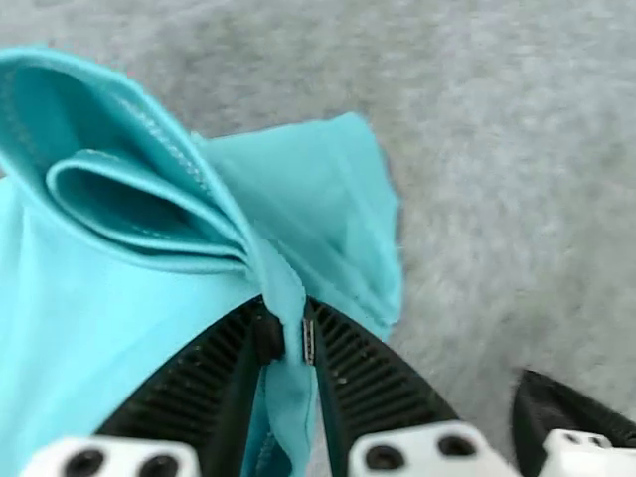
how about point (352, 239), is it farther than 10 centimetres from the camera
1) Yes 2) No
1
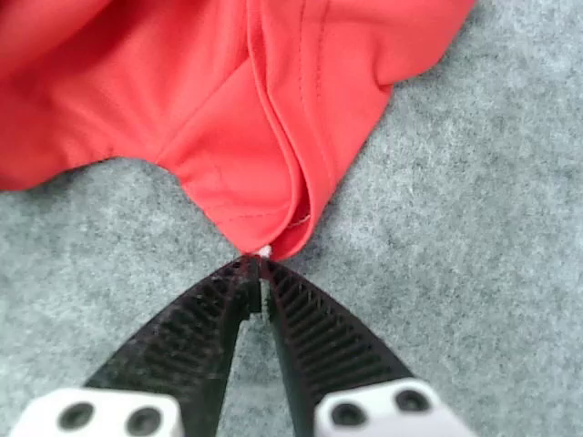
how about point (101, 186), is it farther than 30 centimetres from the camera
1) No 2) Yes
1
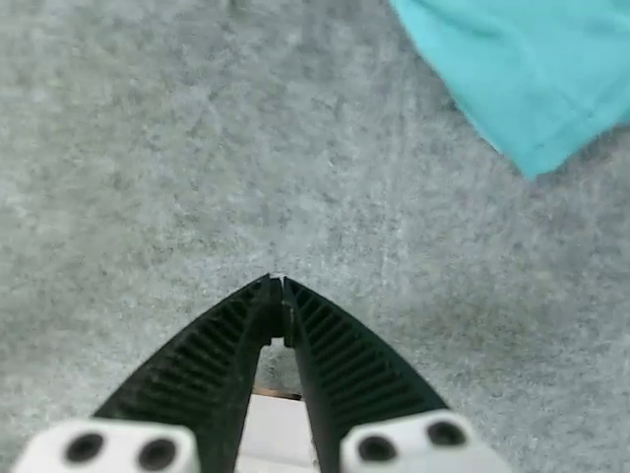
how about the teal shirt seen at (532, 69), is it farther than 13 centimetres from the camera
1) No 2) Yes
2
